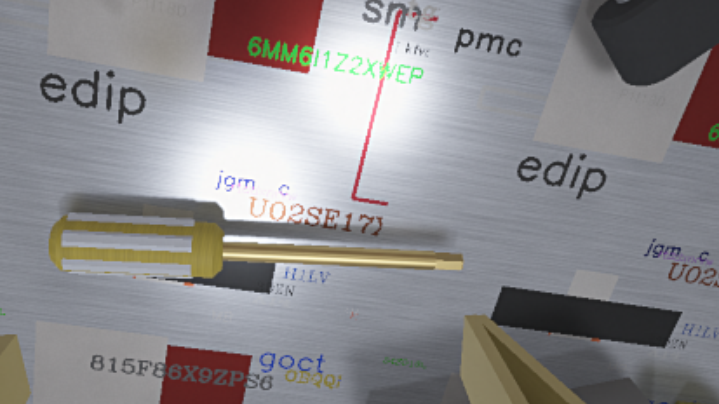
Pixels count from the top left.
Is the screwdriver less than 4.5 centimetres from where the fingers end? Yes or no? no
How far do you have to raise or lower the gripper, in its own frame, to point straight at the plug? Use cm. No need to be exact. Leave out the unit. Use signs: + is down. -5
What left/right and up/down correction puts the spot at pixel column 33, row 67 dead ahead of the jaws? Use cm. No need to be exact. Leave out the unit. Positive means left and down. [7, -3]
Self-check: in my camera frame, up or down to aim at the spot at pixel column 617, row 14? up
